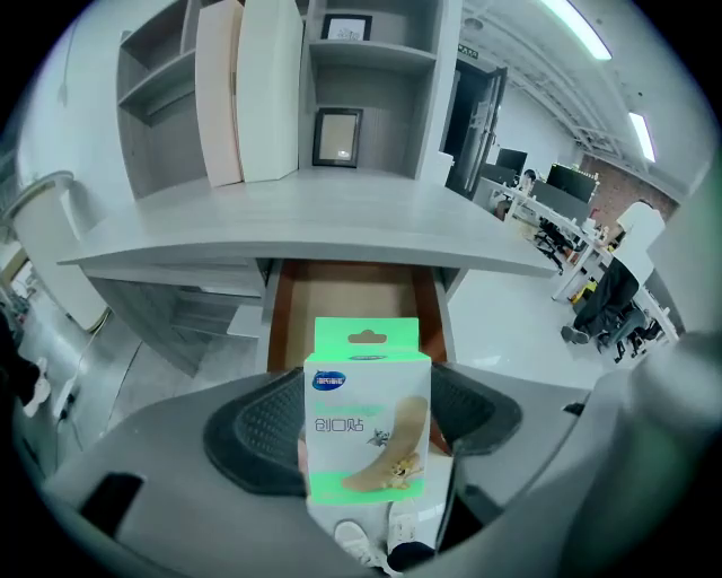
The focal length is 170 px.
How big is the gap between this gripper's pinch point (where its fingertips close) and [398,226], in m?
0.10

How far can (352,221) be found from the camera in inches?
4.63

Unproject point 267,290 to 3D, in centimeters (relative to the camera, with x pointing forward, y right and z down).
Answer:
(16.1, -9.5, 0.4)

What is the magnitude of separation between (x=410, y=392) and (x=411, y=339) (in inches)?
1.25

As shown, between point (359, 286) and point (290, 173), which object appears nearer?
point (359, 286)

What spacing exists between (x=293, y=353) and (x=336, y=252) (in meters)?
0.15

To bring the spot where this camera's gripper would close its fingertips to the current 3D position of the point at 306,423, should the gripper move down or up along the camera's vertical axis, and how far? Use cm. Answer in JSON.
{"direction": "down", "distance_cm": 2.1}

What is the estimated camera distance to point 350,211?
0.437 feet

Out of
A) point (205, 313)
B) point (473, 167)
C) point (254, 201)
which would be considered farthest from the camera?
point (473, 167)

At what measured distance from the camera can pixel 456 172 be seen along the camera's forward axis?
2639mm

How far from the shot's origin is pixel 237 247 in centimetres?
9.1

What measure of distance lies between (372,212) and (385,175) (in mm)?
260

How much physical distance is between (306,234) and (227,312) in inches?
25.58

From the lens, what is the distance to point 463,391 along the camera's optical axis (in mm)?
60

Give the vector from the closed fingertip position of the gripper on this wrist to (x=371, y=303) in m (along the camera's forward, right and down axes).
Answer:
(0.121, 0.006, -0.031)

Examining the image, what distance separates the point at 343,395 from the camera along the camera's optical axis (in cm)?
8.0

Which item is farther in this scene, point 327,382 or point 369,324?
point 369,324

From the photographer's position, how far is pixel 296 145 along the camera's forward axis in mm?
272

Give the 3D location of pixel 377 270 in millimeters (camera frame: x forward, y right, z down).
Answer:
(255, 24, -24)

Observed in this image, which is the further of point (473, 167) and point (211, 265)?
point (473, 167)

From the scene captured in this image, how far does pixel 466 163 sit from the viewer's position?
235.1cm

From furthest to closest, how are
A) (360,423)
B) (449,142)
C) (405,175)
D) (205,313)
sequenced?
(449,142)
(205,313)
(405,175)
(360,423)

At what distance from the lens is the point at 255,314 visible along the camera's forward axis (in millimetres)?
555

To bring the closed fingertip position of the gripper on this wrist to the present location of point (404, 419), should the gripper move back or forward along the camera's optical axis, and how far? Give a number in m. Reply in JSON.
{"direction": "back", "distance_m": 0.031}

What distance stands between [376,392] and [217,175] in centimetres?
36.2

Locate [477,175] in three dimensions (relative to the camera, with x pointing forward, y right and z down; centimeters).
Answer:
(219.3, 190.3, -182.2)

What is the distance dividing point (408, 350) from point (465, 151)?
378.1cm
